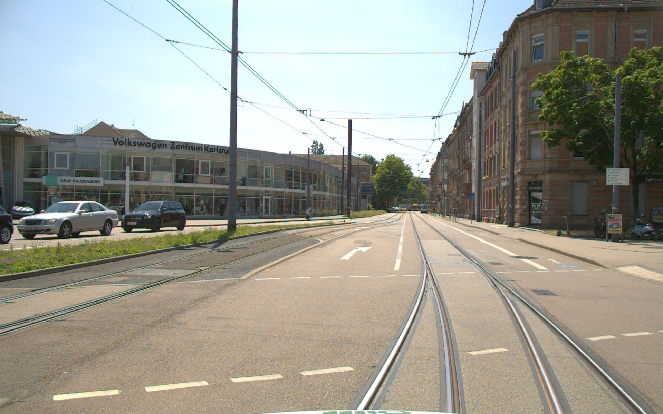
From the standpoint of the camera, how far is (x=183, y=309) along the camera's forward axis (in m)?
8.00

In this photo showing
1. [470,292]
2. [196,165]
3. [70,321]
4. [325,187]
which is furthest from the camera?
[325,187]

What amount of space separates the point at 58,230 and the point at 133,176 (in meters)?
36.7

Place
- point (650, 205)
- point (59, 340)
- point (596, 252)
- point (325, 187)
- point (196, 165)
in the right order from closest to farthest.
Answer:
point (59, 340) → point (596, 252) → point (650, 205) → point (196, 165) → point (325, 187)

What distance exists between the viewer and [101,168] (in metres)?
51.6

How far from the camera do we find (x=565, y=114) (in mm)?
31497

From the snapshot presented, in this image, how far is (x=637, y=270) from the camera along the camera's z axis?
15686 millimetres

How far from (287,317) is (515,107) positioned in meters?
42.0

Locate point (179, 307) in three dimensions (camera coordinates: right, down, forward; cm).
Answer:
(-226, 142, 797)

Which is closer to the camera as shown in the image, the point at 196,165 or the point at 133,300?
the point at 133,300

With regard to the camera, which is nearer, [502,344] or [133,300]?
[502,344]

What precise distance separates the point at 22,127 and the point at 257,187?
24.0m

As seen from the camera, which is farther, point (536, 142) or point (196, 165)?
point (196, 165)

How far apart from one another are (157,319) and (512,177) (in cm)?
3885

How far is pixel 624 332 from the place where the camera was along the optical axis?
286 inches

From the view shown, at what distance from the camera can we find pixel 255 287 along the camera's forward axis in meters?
10.2

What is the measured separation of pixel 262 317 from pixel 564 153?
37864mm

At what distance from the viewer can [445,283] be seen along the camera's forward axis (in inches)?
463

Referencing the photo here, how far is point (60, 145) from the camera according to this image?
166ft

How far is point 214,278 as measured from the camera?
11.4m

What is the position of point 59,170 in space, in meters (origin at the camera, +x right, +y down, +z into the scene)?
(-25.01, -2.85, 50.21)

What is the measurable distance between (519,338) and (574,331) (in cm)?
104

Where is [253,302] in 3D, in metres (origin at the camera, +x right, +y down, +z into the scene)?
(-1.31, 1.48, 8.71)
